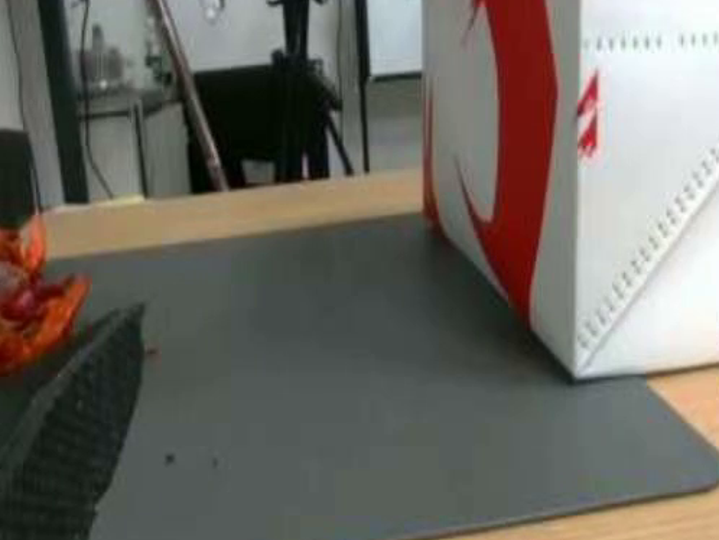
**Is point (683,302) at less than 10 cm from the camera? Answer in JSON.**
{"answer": false}

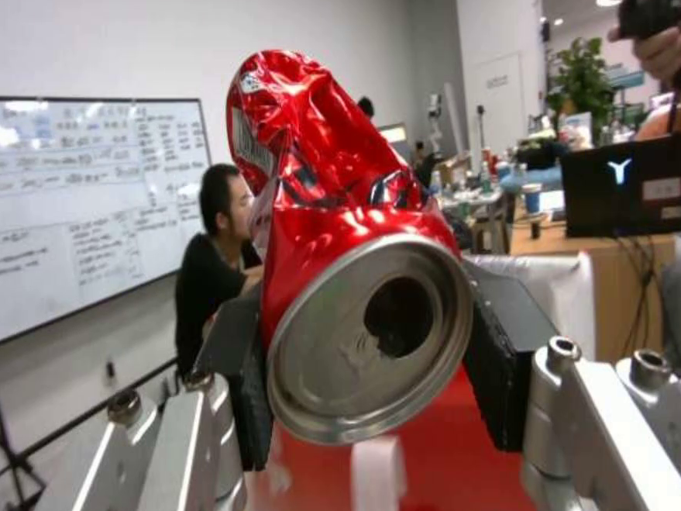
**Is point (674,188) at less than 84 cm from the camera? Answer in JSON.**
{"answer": false}

